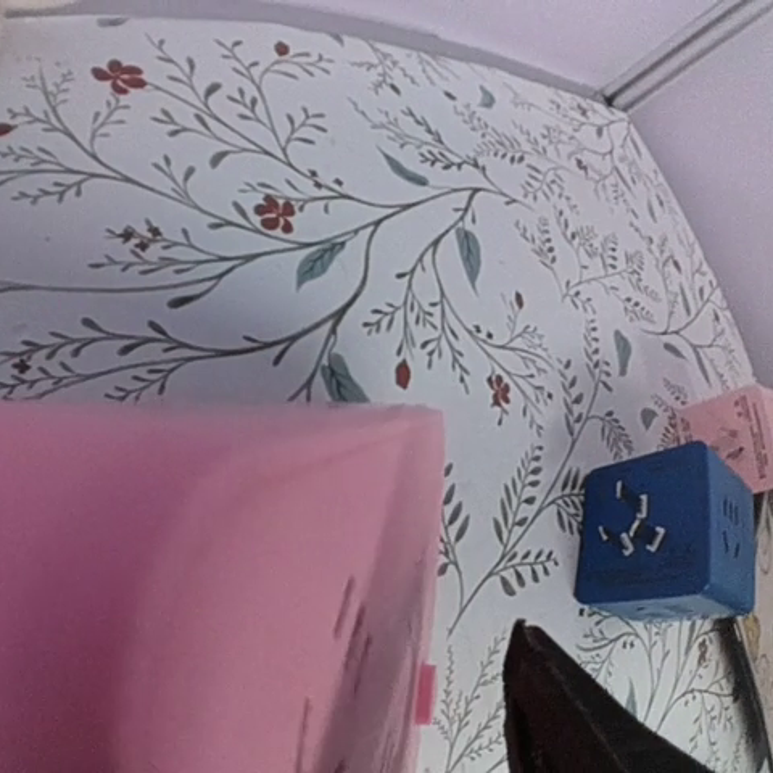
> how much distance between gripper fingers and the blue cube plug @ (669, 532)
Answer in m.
About 0.14 m
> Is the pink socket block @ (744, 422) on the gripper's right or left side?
Right
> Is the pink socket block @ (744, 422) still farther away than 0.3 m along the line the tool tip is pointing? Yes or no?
No
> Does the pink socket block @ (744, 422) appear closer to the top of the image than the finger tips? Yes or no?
Yes
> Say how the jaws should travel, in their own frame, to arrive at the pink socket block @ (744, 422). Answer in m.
Right: 0.23 m, down: 0.04 m, forward: 0.15 m
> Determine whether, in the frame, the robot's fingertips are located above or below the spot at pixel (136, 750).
Above
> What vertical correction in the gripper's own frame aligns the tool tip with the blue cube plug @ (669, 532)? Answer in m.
Down: 0.04 m
